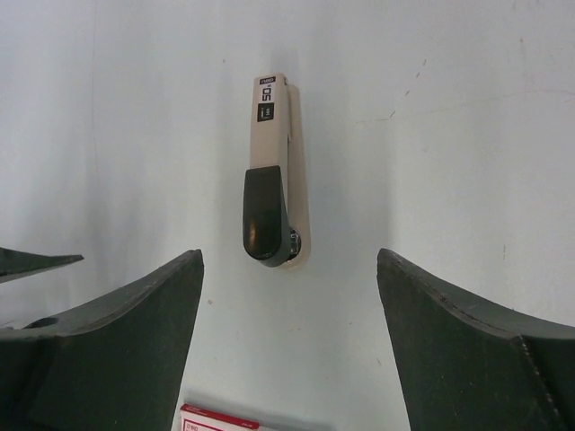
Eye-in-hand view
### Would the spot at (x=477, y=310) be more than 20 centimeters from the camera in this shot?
nope

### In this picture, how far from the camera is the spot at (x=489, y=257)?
about 23.8 centimeters

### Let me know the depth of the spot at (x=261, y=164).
about 24.5 centimeters

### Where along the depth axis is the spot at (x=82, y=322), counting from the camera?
about 7.4 centimeters

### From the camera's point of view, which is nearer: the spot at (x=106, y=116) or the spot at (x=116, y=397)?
the spot at (x=116, y=397)

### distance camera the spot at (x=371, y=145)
about 27.1 centimeters

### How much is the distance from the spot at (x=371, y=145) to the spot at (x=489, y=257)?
about 11.5 centimeters

